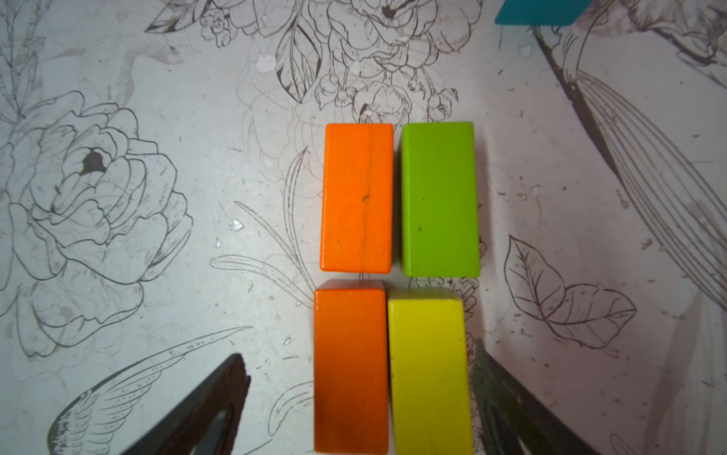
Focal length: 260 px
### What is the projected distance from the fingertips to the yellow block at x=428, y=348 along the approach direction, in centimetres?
Something like 0.7 cm.

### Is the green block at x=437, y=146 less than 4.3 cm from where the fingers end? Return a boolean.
false

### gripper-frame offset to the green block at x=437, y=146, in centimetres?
It's 3.3 cm to the right, 6.7 cm up and 4.7 cm forward.

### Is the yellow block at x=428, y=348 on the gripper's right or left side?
From what I can see, right.

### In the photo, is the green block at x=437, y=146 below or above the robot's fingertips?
In the photo, the green block at x=437, y=146 is above the robot's fingertips.

